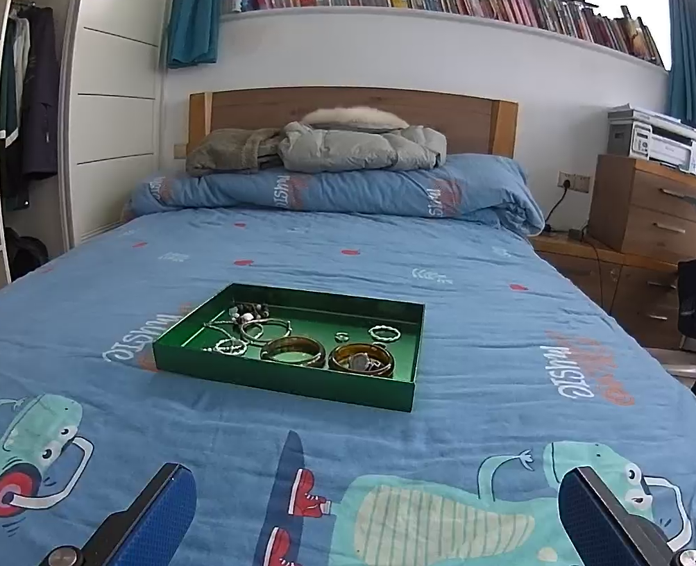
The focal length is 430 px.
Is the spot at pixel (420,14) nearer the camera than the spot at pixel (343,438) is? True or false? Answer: False
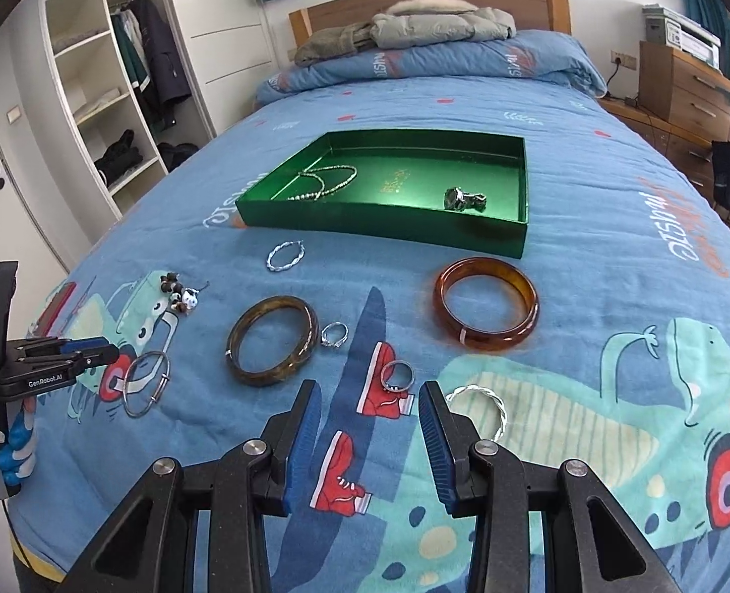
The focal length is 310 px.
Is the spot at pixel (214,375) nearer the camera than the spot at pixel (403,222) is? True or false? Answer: True
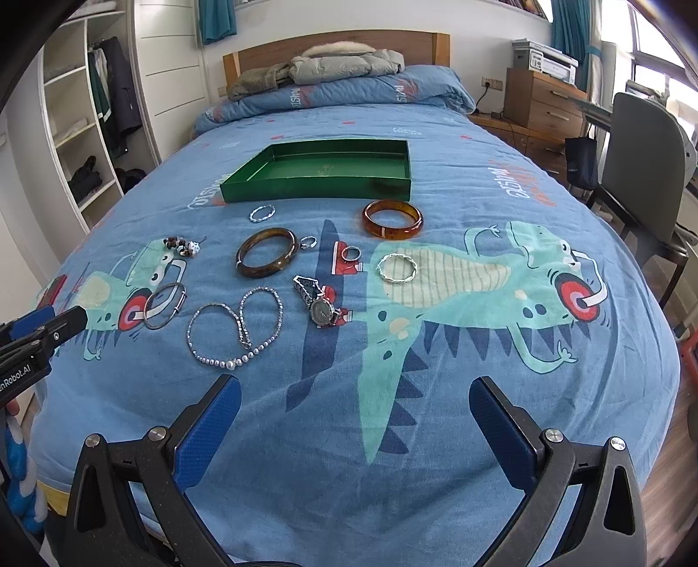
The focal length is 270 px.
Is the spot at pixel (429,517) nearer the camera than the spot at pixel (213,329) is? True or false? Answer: True
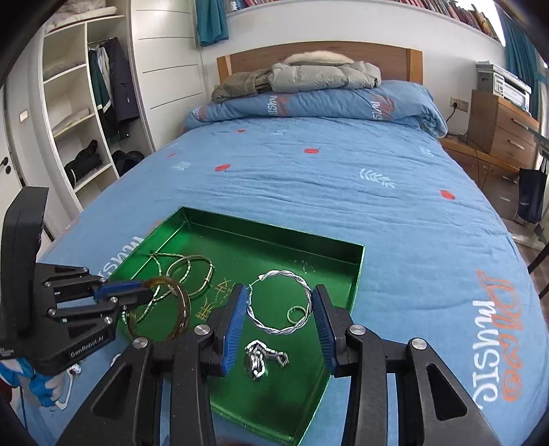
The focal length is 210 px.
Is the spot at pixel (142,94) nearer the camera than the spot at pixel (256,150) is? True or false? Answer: False
